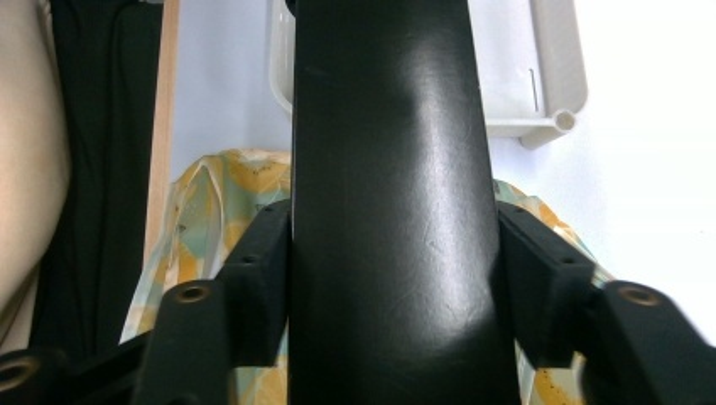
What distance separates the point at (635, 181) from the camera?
Its depth is about 27.2 centimetres.
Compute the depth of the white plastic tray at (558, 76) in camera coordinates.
That's 26.4 centimetres.
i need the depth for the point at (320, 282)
I'd estimate 8.1 centimetres.
